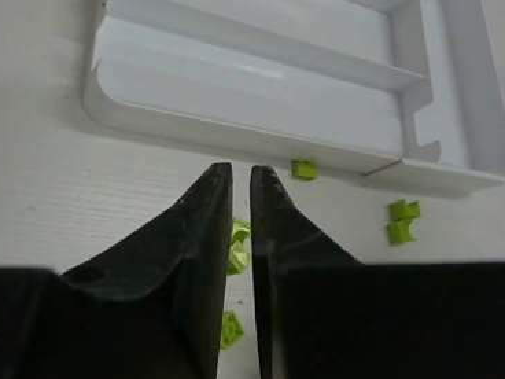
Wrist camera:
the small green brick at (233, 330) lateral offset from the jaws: Left 0.014 m.
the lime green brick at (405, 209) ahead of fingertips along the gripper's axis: 0.120 m.
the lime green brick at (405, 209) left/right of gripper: Right.
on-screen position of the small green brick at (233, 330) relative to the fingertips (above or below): Below.
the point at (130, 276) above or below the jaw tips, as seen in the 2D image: Below.
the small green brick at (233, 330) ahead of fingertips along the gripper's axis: 0.018 m.
